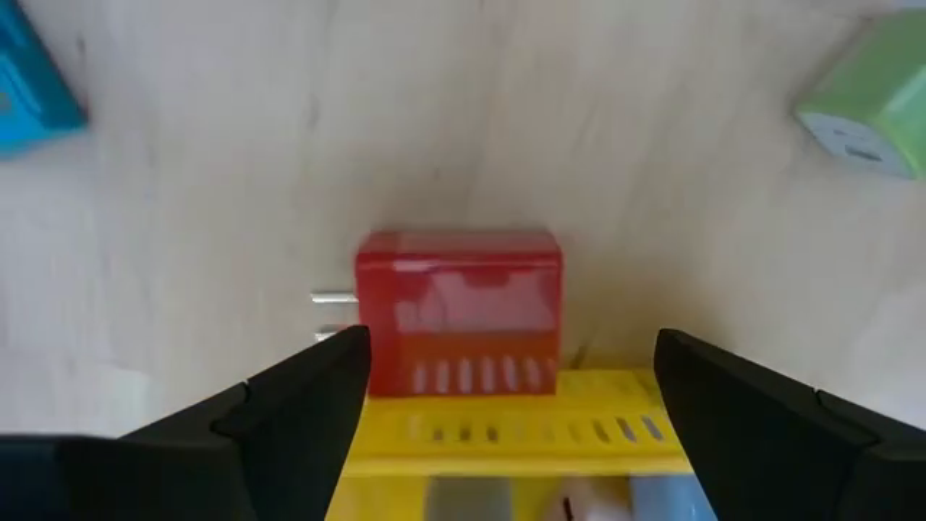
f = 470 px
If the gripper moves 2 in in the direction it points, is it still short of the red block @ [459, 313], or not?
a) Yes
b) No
b) No
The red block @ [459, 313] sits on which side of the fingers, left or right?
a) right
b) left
b) left
